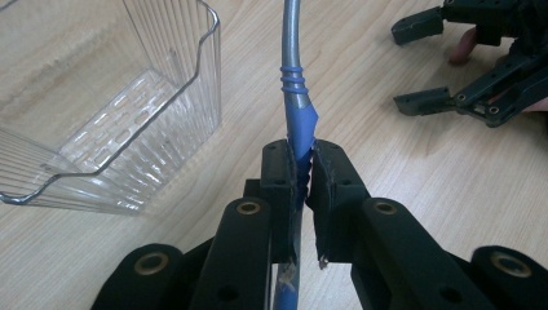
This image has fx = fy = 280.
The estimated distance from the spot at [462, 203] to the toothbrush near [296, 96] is 8.0 inches.
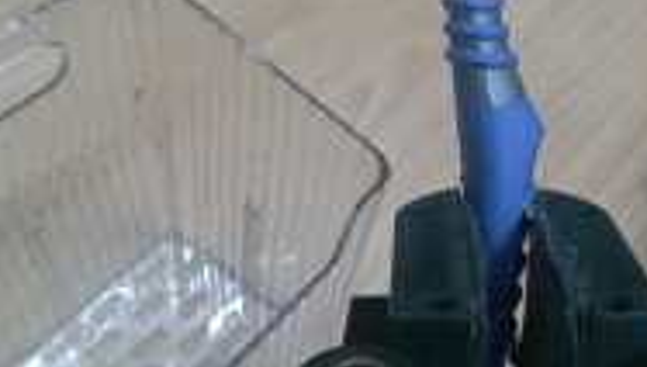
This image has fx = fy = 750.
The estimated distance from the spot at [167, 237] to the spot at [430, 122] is 5.0 inches.
